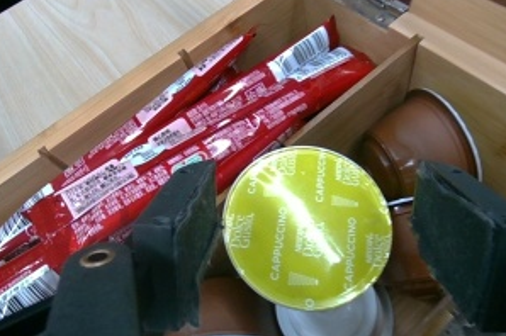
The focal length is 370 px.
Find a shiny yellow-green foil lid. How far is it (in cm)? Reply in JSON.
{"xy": [306, 218], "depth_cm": 11.5}
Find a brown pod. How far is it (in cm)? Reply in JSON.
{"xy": [235, 311], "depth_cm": 12.9}
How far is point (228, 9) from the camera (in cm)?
17.0
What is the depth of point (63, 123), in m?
0.15
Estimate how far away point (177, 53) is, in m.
0.16
